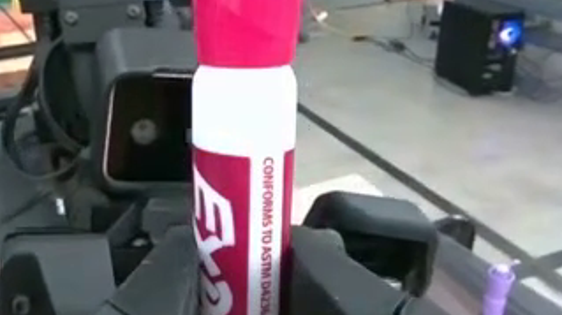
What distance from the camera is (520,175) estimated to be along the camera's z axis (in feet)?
8.829

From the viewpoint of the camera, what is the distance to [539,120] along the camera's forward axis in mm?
3222

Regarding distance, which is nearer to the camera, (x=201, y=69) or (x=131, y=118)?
(x=201, y=69)

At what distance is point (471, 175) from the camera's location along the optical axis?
8.833 ft

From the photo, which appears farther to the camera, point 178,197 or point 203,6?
point 178,197

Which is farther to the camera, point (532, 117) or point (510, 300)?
point (532, 117)

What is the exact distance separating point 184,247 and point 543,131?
3.295 metres

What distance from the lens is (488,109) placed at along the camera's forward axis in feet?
11.008

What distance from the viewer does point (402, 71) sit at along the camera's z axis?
3964 mm

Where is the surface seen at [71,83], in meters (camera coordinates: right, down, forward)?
(-0.087, -0.031, 0.229)

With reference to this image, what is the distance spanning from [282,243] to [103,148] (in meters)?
0.106

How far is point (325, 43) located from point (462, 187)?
2.308 metres

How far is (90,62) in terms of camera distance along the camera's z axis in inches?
8.68

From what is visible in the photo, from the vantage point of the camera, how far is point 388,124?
319.6 centimetres

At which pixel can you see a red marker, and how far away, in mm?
(240, 182), 89 mm

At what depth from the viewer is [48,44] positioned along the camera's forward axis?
0.224 meters

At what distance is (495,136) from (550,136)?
0.254 meters

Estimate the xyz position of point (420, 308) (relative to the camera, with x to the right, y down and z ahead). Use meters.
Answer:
(0.017, 0.019, 0.075)
